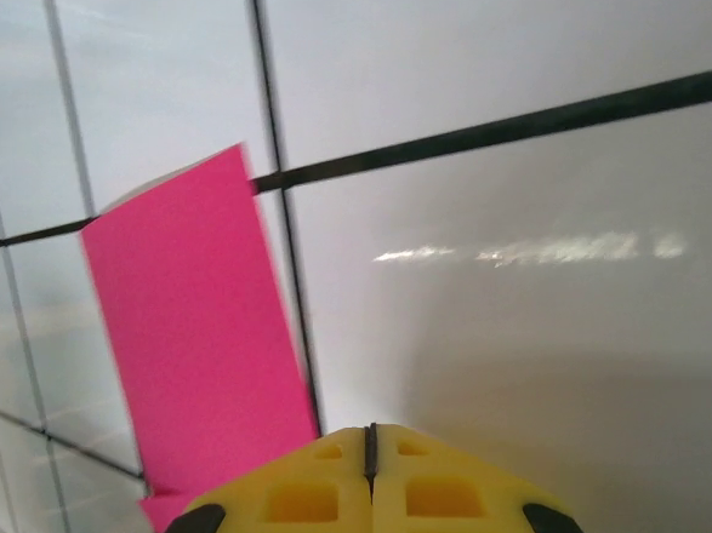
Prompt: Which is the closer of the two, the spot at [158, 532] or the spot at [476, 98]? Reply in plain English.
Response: Going with the spot at [476, 98].

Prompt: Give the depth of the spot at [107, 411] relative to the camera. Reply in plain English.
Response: It's 7.6 inches away.

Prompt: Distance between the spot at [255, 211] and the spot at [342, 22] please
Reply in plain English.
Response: That's roughly 1.9 inches.

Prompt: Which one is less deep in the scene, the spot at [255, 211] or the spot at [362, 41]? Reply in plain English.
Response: The spot at [362, 41] is in front.

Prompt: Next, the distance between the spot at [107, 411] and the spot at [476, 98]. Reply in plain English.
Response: About 7.4 inches, straight-line.

